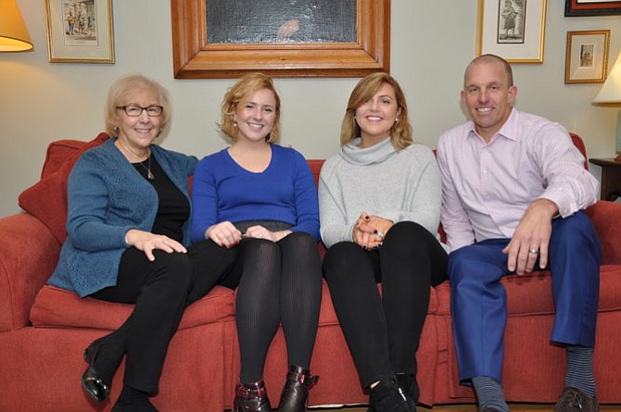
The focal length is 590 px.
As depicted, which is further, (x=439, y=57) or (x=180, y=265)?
(x=439, y=57)

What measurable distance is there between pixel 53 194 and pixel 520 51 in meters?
2.09

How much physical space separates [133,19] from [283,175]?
3.73 feet

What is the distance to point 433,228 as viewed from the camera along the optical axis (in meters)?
1.93

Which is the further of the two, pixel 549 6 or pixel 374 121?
pixel 549 6

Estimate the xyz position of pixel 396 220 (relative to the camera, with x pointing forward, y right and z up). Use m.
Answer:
(1.98, 0.29, -0.05)

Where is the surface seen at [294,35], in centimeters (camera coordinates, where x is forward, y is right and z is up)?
(264, -7, 77)

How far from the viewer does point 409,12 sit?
267 cm

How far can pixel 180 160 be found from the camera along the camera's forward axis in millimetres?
2178

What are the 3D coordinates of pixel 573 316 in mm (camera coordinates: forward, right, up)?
(1646, 739, -310)

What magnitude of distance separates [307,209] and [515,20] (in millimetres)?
1403

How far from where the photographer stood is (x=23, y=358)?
1.73m

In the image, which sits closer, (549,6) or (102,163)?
(102,163)

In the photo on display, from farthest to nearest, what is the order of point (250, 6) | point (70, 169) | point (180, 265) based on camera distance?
1. point (250, 6)
2. point (70, 169)
3. point (180, 265)

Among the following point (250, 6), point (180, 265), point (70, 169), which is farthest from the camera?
point (250, 6)

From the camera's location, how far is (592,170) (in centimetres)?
279

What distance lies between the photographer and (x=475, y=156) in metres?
2.13

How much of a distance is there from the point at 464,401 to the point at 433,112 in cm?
138

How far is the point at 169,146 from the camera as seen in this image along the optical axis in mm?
2723

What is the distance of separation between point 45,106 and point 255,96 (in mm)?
1206

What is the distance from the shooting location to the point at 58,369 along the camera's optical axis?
1734mm

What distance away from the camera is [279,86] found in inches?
106

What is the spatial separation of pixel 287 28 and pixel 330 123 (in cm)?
47
